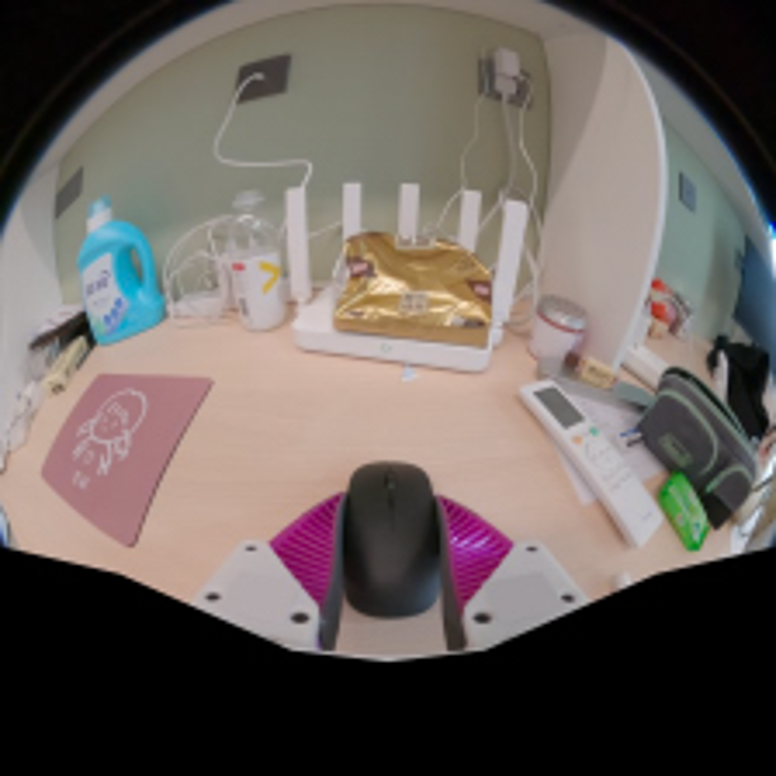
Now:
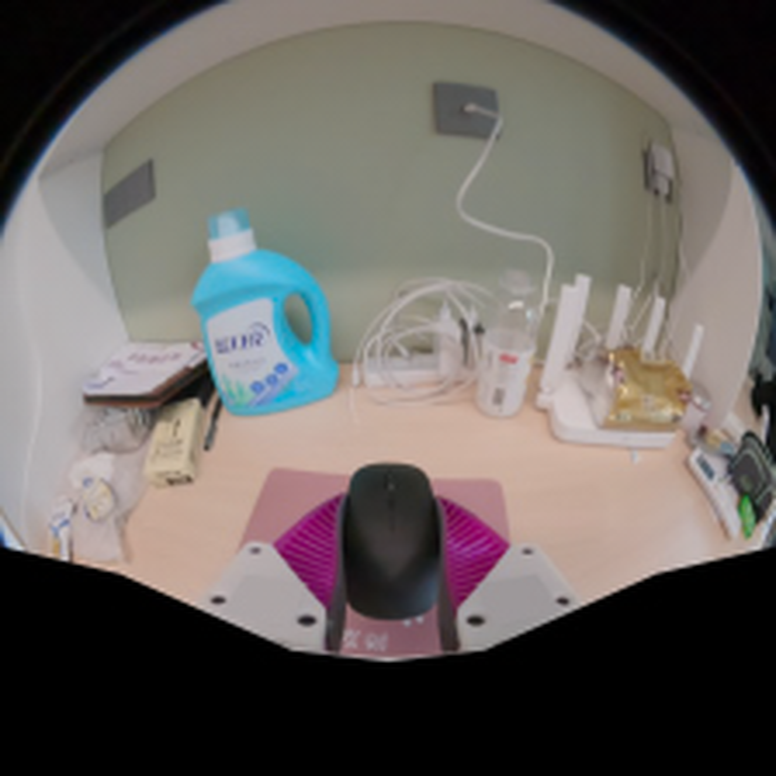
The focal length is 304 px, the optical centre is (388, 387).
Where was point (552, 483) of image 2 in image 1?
[263, 386]
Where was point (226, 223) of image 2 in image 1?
[98, 206]
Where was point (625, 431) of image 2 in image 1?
[380, 337]
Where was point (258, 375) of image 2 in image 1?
[106, 310]
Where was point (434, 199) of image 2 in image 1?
[230, 154]
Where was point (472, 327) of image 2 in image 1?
hidden
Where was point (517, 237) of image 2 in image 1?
[302, 167]
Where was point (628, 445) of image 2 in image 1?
[398, 359]
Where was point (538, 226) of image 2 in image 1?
[323, 153]
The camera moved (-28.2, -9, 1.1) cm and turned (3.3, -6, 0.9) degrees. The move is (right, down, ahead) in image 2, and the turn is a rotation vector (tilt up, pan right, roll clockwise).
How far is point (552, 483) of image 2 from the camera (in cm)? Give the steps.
Match in image 1: (263, 386)
Lens distortion: too large to triangulate
Depth by eye ≈ 29.4 cm
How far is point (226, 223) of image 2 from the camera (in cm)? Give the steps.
Match in image 1: (98, 206)
Lens distortion: too large to triangulate
Depth by eye ≈ 27.2 cm
